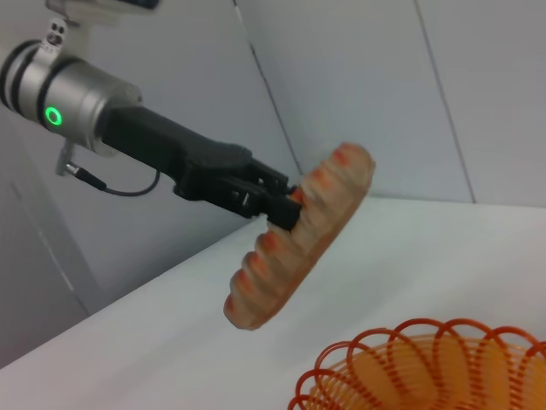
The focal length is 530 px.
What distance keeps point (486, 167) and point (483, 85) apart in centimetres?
9.8

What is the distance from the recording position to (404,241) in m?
0.618

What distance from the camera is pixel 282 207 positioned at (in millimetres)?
386

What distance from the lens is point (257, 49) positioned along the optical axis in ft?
3.201

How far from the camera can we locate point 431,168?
68.5 cm

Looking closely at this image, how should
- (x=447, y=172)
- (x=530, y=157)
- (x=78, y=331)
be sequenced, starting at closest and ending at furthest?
1. (x=530, y=157)
2. (x=447, y=172)
3. (x=78, y=331)

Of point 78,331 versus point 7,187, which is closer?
point 78,331

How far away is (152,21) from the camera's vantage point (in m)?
0.907

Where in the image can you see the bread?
(296, 247)

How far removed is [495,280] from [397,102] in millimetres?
303

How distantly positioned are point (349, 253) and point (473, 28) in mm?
286

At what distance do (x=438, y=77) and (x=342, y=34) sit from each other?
0.178 metres

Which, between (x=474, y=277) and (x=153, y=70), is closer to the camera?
(x=474, y=277)

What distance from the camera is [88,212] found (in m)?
0.892

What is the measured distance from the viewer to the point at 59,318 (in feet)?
3.823

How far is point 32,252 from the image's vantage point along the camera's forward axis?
1.135 m

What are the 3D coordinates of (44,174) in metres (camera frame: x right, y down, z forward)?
(-0.368, -0.050, 0.863)

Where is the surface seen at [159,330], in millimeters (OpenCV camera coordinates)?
(-144, 158, 673)
